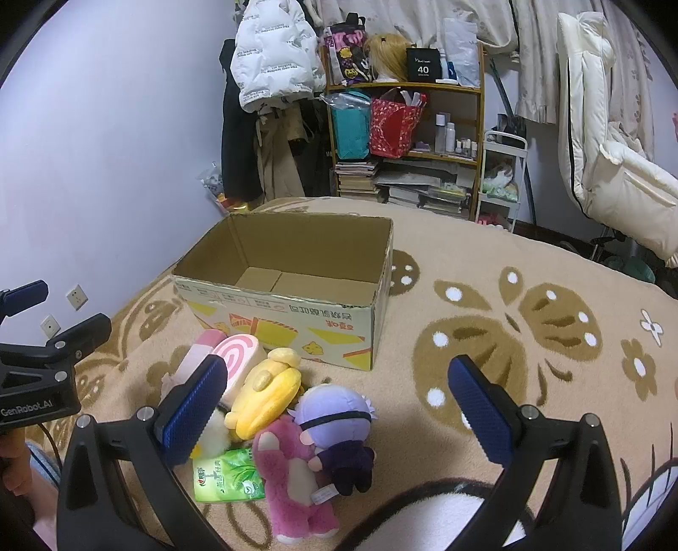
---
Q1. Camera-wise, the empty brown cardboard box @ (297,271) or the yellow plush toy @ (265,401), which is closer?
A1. The yellow plush toy, I think.

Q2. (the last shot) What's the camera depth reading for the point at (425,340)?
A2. The point at (425,340) sits about 30.4 cm away.

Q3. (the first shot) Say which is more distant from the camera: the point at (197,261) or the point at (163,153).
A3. The farther one is the point at (163,153).

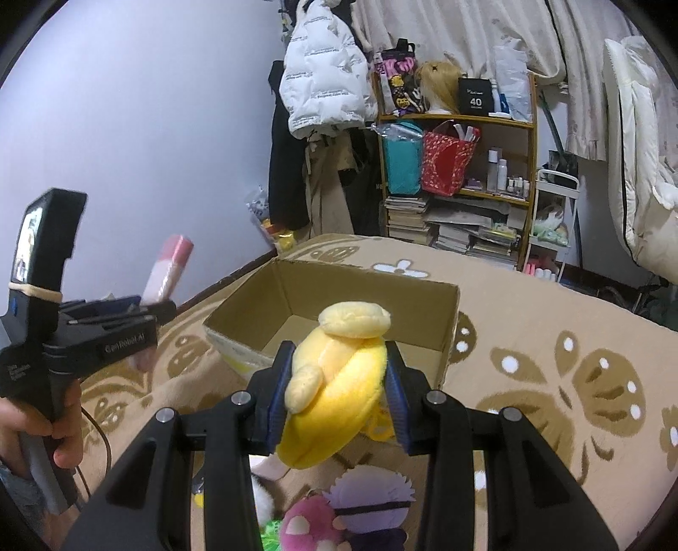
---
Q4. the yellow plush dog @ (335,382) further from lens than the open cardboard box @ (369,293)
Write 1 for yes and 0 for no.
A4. 0

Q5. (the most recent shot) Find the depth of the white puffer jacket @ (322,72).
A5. Maybe 73.7 cm.

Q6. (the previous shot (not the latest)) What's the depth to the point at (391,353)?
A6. Maybe 29.7 cm.

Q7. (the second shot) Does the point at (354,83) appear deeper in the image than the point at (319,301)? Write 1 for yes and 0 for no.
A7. 1

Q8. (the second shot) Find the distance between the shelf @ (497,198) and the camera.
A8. The depth is 89.2 cm.

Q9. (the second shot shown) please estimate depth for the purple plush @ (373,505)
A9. Somewhere near 14.7 cm.

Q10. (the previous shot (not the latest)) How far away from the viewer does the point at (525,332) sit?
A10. Around 28.3 cm.

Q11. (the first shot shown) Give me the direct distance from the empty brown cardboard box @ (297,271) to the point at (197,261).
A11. approx 15.6 cm

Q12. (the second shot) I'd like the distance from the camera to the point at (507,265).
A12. It's roughly 101.1 cm from the lens.

